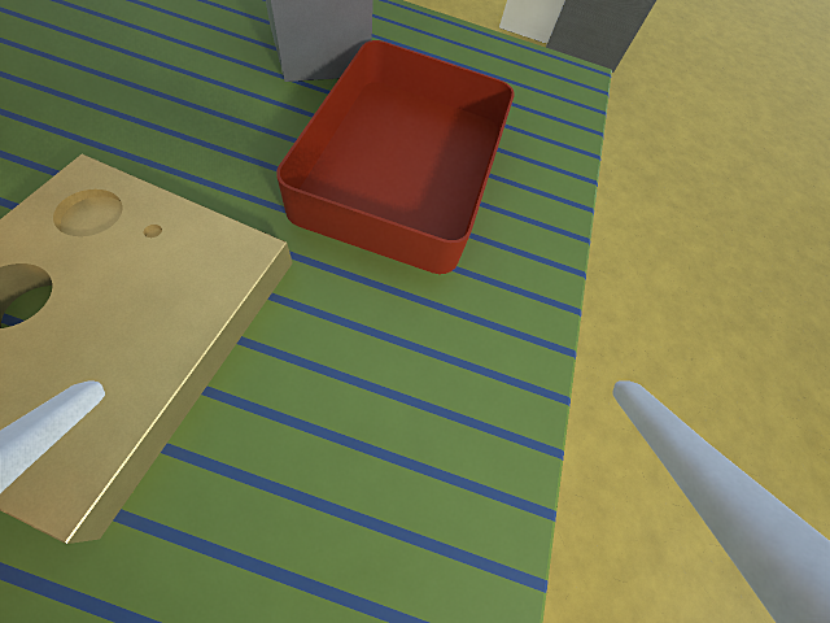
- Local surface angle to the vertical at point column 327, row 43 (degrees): 0
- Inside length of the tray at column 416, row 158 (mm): 133
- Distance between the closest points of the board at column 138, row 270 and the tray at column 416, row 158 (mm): 22
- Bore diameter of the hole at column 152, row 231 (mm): 8
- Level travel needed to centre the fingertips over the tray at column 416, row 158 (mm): 168
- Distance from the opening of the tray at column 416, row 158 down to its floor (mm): 27
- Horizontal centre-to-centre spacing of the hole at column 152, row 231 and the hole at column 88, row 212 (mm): 30
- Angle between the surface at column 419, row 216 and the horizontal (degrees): 0
